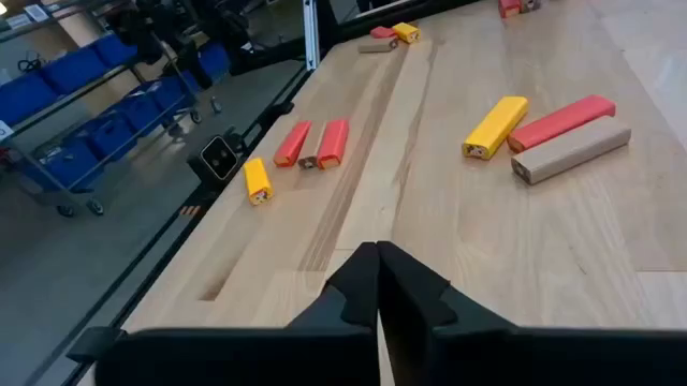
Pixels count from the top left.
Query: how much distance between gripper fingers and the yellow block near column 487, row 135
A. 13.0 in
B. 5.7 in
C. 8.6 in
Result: C. 8.6 in
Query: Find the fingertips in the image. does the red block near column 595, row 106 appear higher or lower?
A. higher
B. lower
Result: A. higher
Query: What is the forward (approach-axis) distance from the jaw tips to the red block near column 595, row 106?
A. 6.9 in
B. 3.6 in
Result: A. 6.9 in
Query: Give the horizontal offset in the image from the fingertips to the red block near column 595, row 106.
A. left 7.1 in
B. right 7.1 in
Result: B. right 7.1 in
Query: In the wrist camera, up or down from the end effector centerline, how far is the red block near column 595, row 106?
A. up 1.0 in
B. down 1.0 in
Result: A. up 1.0 in
